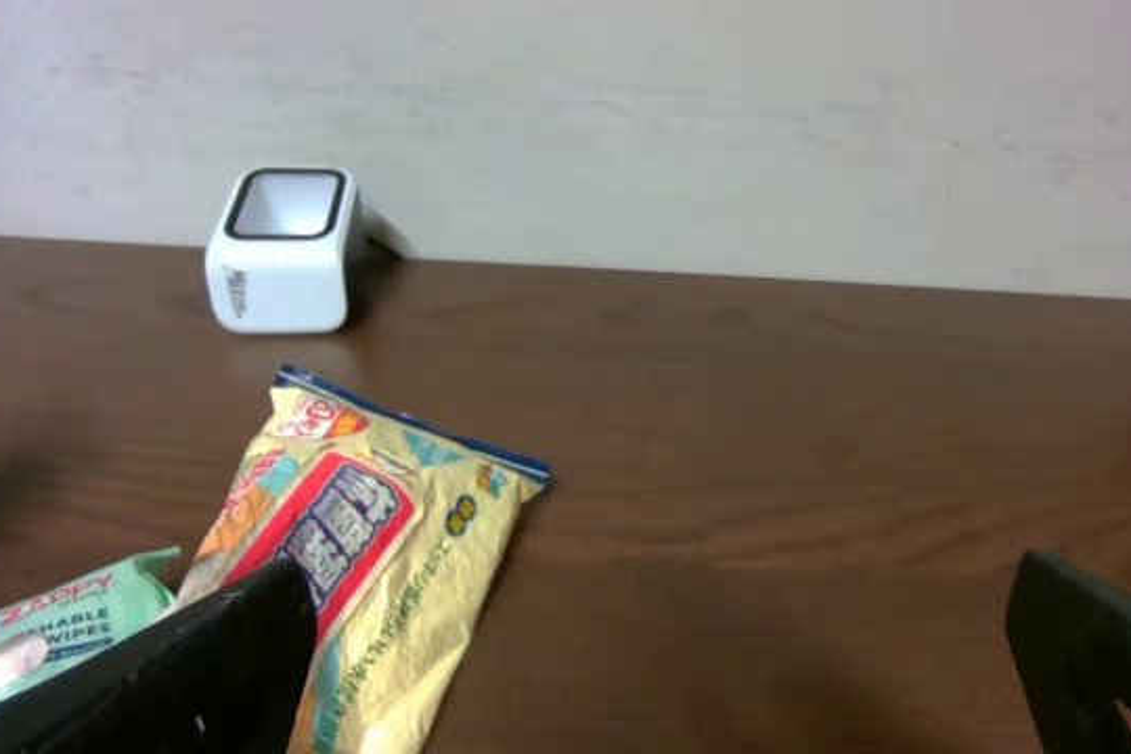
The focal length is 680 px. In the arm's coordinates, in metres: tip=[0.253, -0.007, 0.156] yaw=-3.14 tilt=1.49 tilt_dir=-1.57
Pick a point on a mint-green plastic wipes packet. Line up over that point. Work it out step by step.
Mint-green plastic wipes packet: pixel (51, 631)
Going straight down, the gripper lands: below the image
Error right in the image ~ -0.199 m
Error up in the image ~ 0.089 m
Image right, in the arm's axes = (cos(yaw), sin(yaw)) = (cos(-3.14), sin(-3.14)) = (-1.000, -0.002)
Image up, in the arm's axes = (-sin(yaw), cos(yaw)) = (0.002, -1.000)
Move = error right * image right + error up * image up = -0.199 * (-1.000, -0.002) + 0.089 * (0.002, -1.000) = (0.199, -0.089) m
Target = tip + move = (0.253, -0.007) + (0.199, -0.089) = (0.452, -0.096) m
Distance to move = sqrt(0.199**2 + (-0.089)**2) = 0.218 m
Lined up already (within 0.02 m)? 0.218 >= 0.02, so no
